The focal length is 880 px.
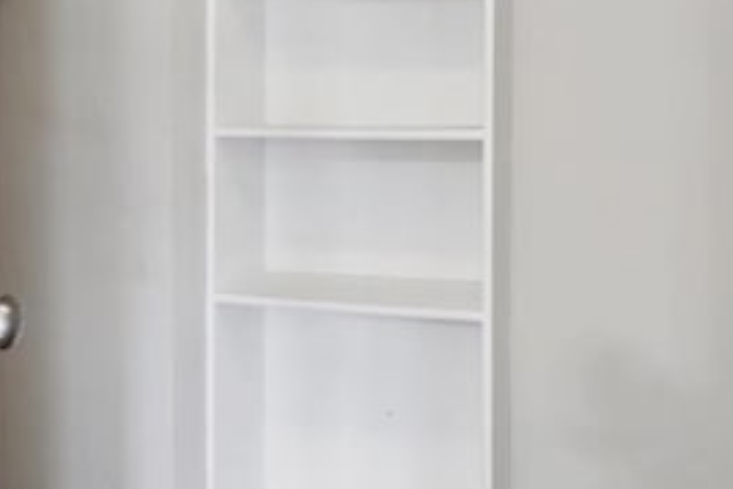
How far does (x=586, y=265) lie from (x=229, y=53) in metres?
0.97

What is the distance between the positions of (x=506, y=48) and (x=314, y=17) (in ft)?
1.66

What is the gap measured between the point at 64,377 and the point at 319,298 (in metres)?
0.59

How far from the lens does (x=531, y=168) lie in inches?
80.9

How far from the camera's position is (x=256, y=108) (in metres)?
2.17

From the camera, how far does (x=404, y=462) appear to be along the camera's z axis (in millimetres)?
2243

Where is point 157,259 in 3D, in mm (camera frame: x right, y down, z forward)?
(-445, 25, 1897)

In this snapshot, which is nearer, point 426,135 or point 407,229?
point 426,135

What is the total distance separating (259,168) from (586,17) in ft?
2.90

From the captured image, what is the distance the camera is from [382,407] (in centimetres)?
224

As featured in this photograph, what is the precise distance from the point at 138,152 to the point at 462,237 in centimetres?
78

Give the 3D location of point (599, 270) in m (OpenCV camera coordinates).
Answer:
(0.54, 0.05, 2.04)

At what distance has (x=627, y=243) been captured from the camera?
6.61ft

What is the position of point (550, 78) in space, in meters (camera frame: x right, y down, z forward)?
(0.43, -0.39, 2.01)

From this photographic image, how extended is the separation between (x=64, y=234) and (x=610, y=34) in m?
1.31

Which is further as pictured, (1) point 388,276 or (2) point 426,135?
(1) point 388,276

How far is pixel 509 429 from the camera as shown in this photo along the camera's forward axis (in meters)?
2.14

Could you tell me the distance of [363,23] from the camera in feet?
6.94

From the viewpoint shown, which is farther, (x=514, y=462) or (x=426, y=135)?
(x=514, y=462)

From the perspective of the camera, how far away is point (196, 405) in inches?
80.1

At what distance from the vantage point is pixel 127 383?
196 cm
